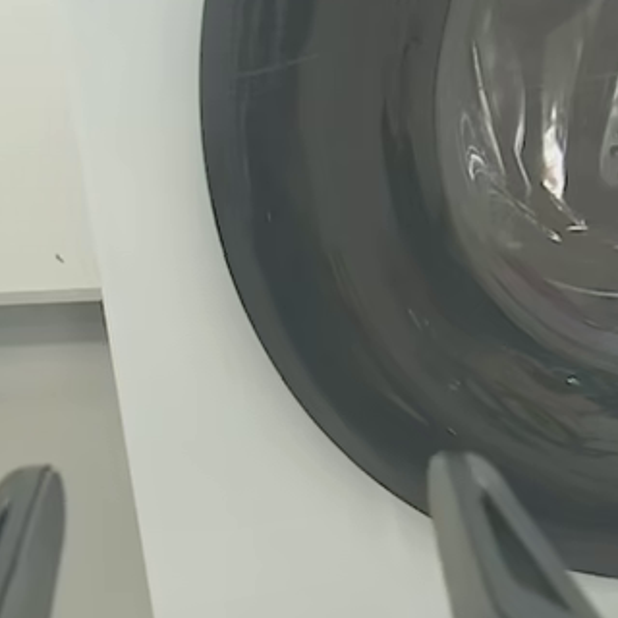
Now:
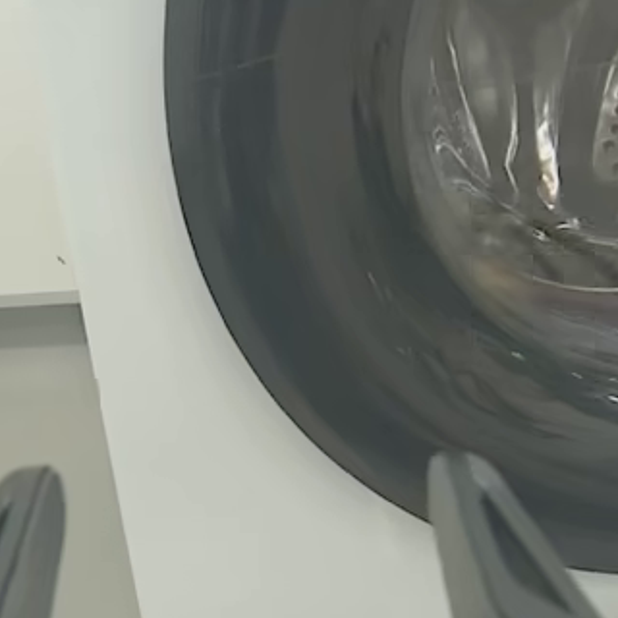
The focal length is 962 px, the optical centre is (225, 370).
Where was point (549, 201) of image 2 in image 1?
[558, 205]
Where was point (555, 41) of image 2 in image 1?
[565, 46]
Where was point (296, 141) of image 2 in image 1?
[325, 145]
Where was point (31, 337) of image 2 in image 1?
[29, 335]
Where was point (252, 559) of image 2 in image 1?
[266, 564]
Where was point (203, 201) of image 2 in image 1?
[231, 204]
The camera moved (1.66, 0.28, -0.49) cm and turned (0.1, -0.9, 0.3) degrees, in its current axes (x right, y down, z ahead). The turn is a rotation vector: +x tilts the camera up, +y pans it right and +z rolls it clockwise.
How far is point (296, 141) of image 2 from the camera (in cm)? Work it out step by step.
Match in image 1: (325, 145)
Lens distortion: small
With the camera's turn undone = (325, 145) rotated by (-0.1, 0.9, -0.3) degrees = (339, 146)
Parallax in x = 339 - 296 = 43 px
Pixels from centre = 339 - 225 = 114 px
Depth = (focal length · move right - pixels from centre · move ahead) / parallax = (962 · 1.66 - 114 · (-0.49)) / 43 = (1596.92 - (-55.86)) / 43 = 1652.78 / 43 = 38.4 cm
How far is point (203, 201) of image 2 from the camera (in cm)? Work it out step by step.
Match in image 1: (231, 204)
Lens distortion: small
With the camera's turn undone = (231, 204) rotated by (-0.1, 0.9, -0.3) degrees = (245, 206)
Parallax in x = 245 - 203 = 42 px
Pixels from centre = 245 - 225 = 20 px
Depth = (focal length · move right - pixels from centre · move ahead) / parallax = (962 · 1.66 - 20 · (-0.49)) / 42 = (1596.92 - (-9.8)) / 42 = 1606.72 / 42 = 38.3 cm
